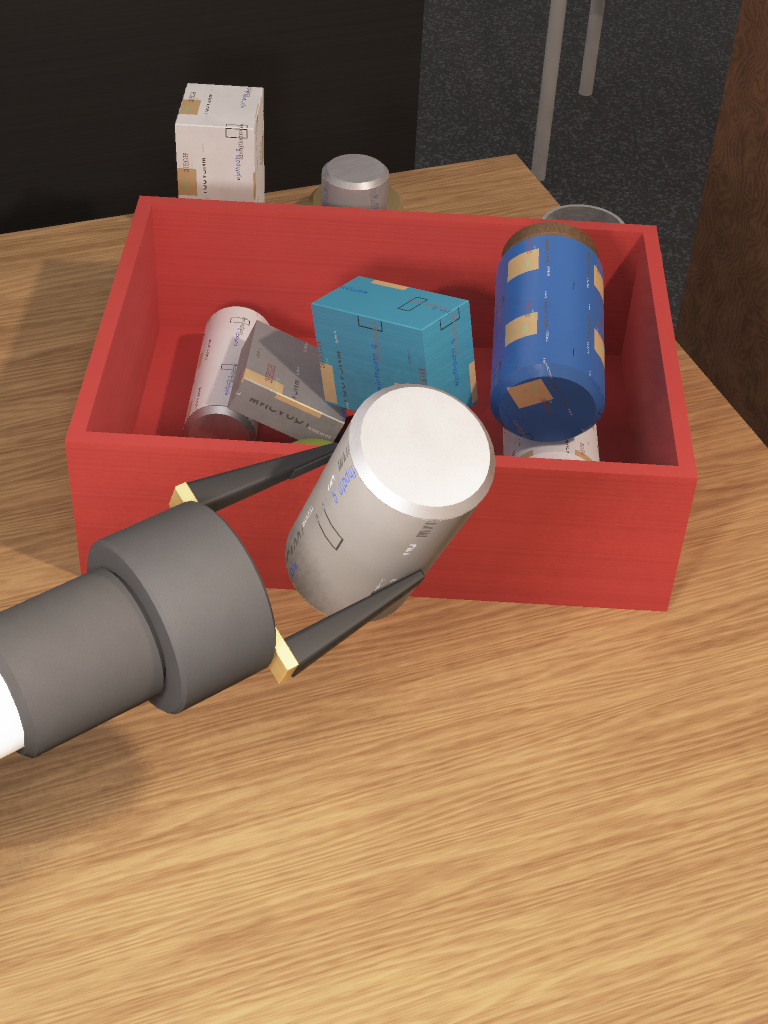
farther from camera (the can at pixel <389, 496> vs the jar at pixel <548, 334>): The jar.
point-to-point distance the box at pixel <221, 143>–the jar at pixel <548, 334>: 15.7 inches.
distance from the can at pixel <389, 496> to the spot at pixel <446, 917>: 12.9 inches.
